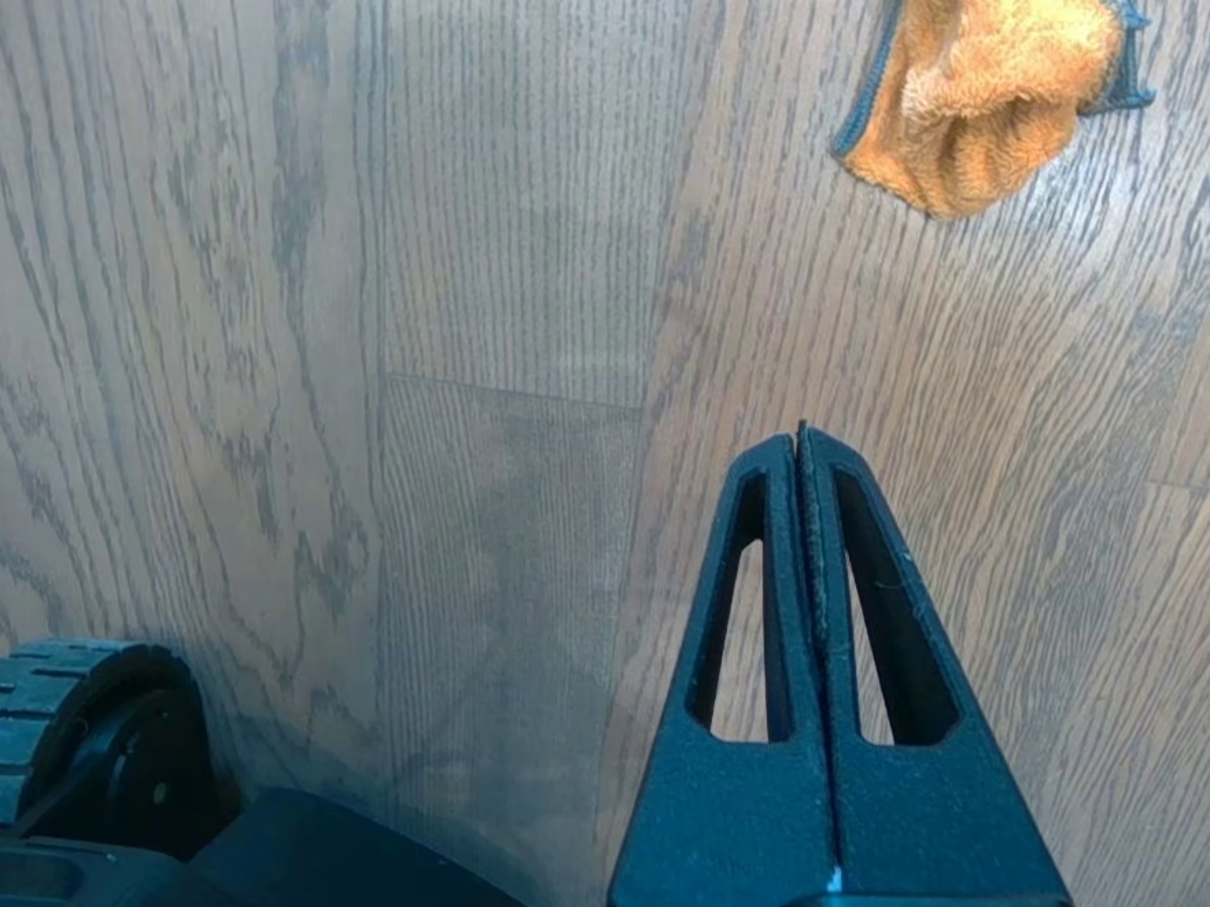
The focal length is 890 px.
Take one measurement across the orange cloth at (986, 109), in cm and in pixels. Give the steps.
Real span ≈ 10.7 cm
Edges: (852, 109), (1109, 109)
Span in the image = 1109 - 852 = 257 px
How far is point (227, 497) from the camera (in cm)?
45.7
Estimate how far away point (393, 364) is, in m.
0.428
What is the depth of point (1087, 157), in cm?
38.1
